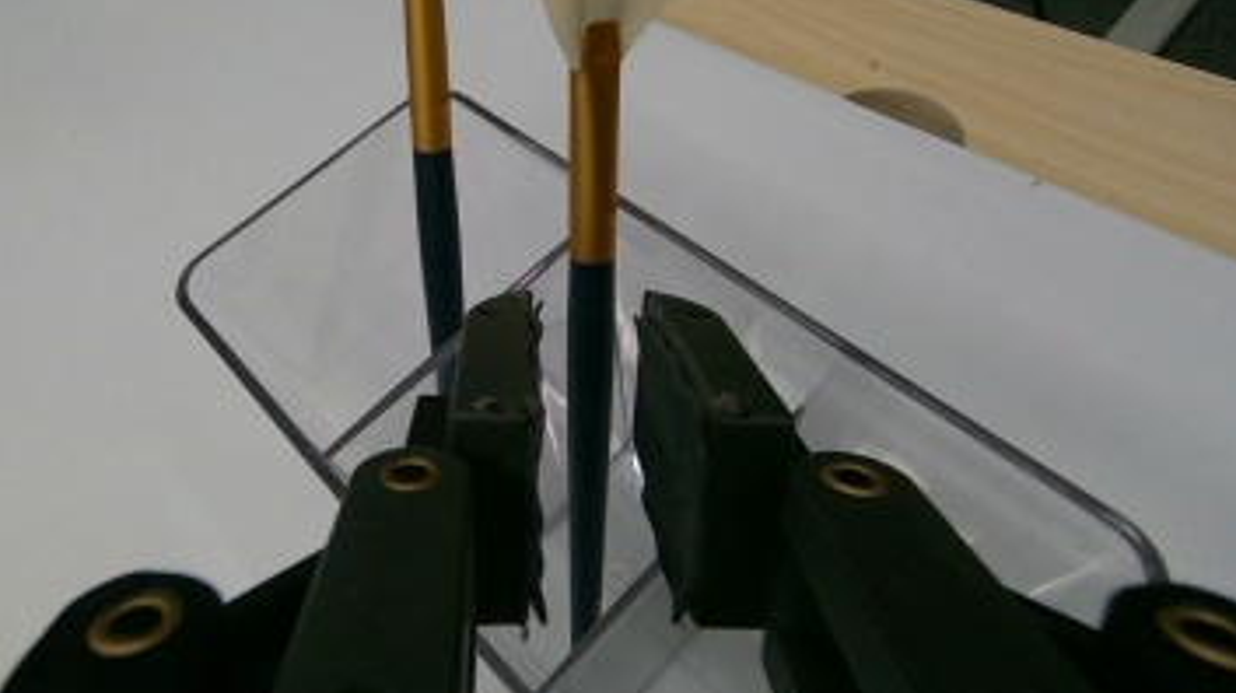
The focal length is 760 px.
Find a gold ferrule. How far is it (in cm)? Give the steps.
Pixel: (596, 78)
Opposite edges: (591, 261), (598, 23)
Size in the image = sqrt((598 - 591)^2 + (261 - 23)^2) = 238 px
Real size: about 2.8 cm
Depth = focal length * real size / size in the image = 760 * 2.8 / 238 = 8.9 cm
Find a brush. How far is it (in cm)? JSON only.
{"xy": [589, 5], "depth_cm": 8.3}
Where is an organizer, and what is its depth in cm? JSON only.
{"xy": [302, 288], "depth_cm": 14.3}
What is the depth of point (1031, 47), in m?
0.288
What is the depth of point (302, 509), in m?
0.208
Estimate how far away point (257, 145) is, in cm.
29.9
